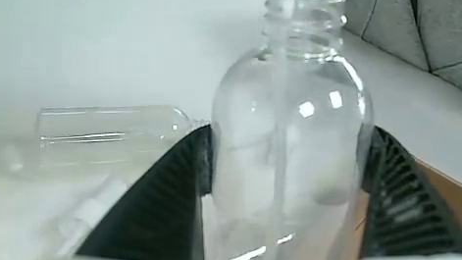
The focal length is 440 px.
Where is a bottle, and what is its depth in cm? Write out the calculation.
Location: (292, 123)
Endpoints: (214, 145), (366, 153)
Span in pixels = sqrt((366 - 214)^2 + (153 - 145)^2) = 152 px
Real span: about 4.2 cm
Depth = focal length * real span / span in pixels = 440 * 4.2 / 152 = 12.2 cm
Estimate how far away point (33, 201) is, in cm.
25.6
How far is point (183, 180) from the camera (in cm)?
10.7
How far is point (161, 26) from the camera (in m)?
0.476
